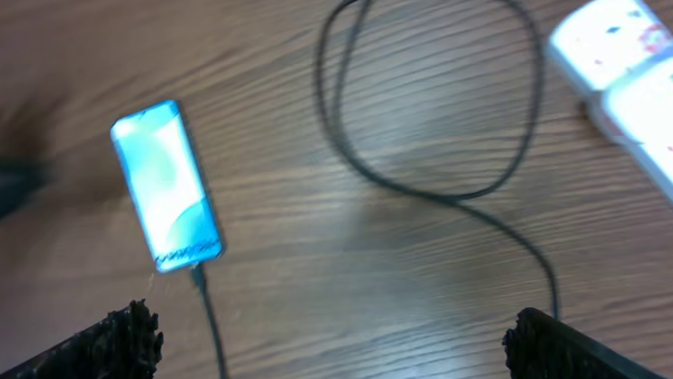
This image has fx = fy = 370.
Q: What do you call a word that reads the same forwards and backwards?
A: A word that reads the same in both directions is called a palindrome.
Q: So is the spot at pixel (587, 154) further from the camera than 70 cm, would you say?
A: No
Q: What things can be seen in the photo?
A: A phone-like device, black cable, a white object, a wooden surface and gripper fingers
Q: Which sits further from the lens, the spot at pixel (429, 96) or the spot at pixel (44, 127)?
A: The spot at pixel (44, 127)
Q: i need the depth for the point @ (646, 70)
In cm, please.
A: 24.5 cm
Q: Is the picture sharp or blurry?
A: The picture is rather soft and blurry, especially toward the left edge.
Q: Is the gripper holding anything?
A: No, the two black gripper fingers are apart with nothing held between them.
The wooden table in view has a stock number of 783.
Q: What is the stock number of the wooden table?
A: 783
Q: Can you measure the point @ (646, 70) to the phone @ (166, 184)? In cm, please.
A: 40.0 cm
